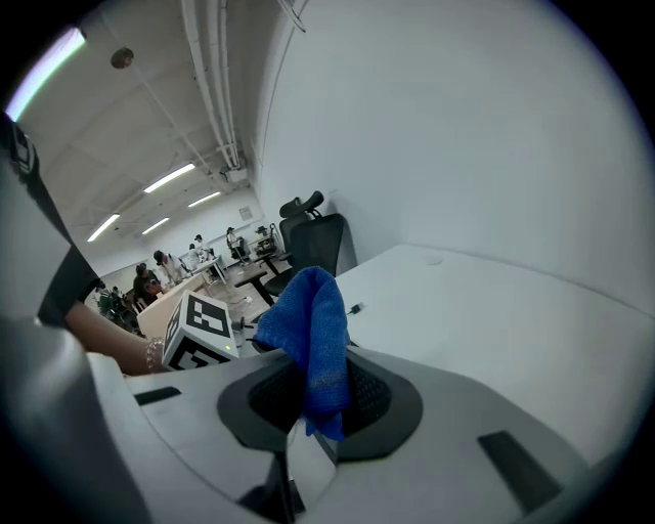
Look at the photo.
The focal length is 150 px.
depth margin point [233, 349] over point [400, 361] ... 0.066 m
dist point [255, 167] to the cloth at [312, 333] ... 3.787 m
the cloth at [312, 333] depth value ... 0.093 m
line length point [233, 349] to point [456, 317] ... 0.339 m
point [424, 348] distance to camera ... 0.202 m
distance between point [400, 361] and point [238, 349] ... 0.184 m
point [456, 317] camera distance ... 0.221 m
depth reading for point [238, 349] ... 0.166 m
